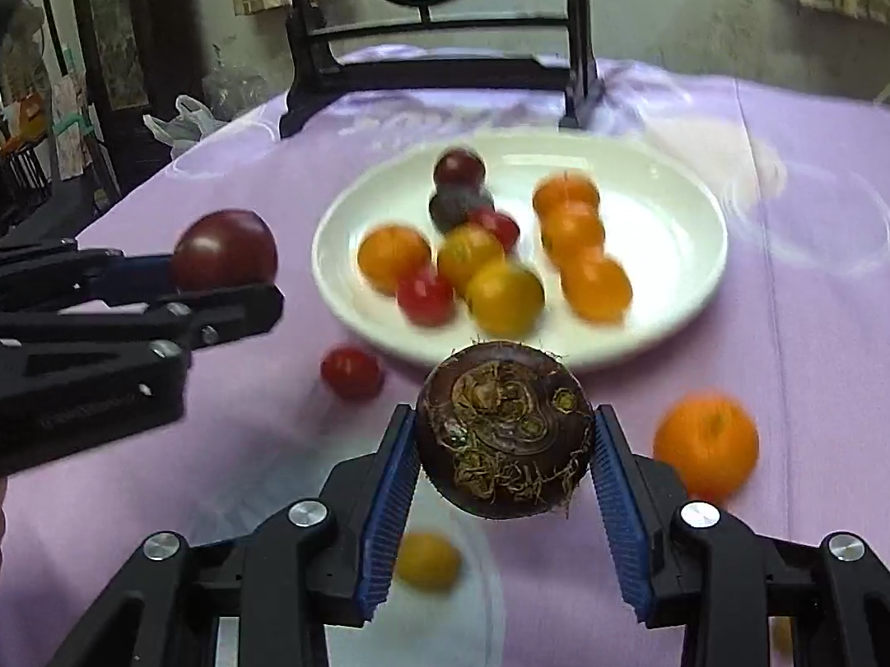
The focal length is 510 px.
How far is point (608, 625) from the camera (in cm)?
15.6
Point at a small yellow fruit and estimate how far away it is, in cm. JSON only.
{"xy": [425, 559], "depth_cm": 16.6}
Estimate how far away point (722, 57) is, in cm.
94.7
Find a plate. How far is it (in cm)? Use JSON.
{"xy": [677, 216], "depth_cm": 32.9}
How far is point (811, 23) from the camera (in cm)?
81.1
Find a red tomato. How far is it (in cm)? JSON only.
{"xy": [351, 372], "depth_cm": 23.8}
